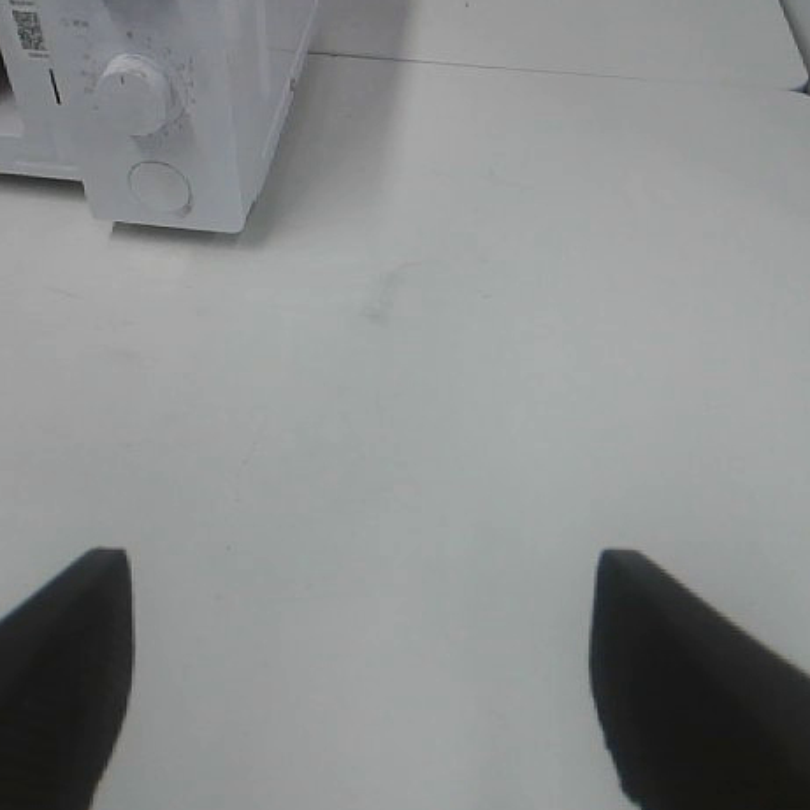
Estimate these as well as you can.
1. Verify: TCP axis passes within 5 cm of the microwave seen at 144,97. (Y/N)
N
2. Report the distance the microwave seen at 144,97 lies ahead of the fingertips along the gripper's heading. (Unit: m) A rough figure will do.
Approximately 0.37 m
